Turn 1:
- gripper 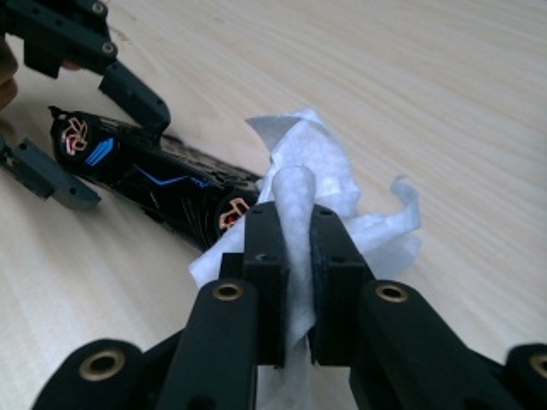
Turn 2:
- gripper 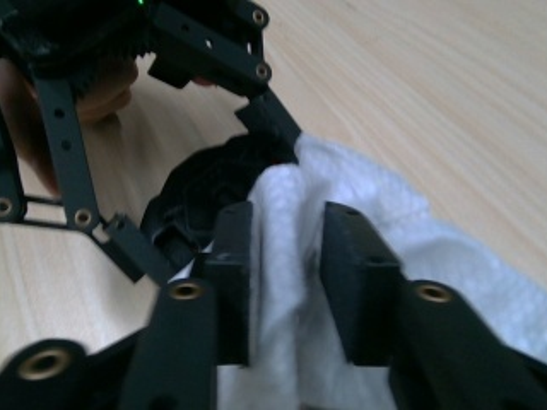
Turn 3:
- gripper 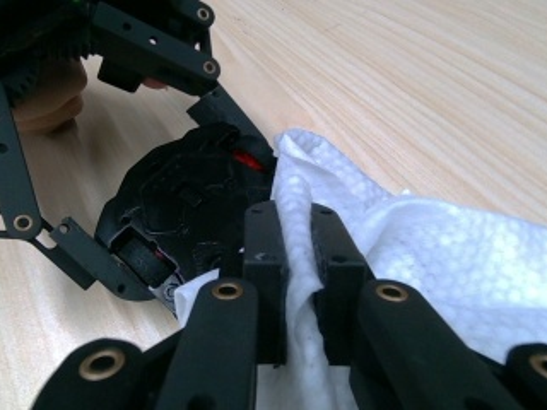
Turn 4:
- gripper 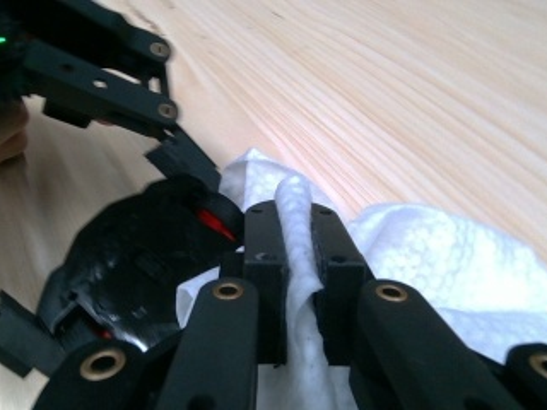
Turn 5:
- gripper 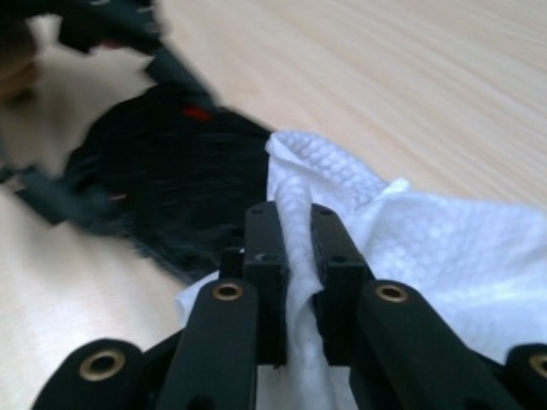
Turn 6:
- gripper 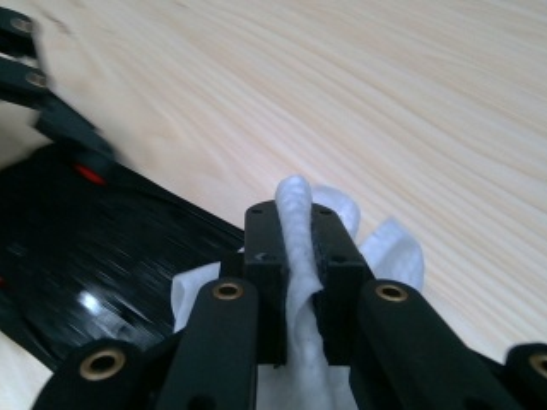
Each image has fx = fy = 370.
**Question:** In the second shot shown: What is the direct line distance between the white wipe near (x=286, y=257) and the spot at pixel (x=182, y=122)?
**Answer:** ~149mm

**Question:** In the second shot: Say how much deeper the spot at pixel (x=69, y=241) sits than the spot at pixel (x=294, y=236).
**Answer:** ~73mm

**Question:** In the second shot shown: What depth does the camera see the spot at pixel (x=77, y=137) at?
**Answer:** ~116mm

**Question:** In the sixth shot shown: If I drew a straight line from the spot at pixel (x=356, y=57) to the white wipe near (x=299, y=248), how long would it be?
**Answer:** ~190mm

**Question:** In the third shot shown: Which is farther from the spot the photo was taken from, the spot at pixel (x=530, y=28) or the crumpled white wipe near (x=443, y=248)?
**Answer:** The spot at pixel (x=530, y=28)

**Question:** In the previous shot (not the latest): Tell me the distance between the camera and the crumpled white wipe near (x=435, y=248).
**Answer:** ~137mm

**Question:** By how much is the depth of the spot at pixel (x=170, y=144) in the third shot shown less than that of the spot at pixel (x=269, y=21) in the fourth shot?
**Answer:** 117mm

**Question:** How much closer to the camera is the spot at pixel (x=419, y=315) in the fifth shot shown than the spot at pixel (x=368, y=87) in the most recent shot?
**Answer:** 161mm

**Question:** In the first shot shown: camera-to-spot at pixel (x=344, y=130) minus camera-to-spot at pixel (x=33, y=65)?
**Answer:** ~46mm

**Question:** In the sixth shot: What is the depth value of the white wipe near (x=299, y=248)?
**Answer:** ~91mm

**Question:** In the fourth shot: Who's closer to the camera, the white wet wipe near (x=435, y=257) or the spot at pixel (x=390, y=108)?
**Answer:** The white wet wipe near (x=435, y=257)

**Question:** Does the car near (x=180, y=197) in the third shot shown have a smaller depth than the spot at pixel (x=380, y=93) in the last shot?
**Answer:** Yep

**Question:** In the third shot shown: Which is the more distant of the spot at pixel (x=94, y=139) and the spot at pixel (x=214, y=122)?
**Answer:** The spot at pixel (x=94, y=139)

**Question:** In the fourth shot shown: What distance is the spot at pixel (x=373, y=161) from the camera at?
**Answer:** ~190mm

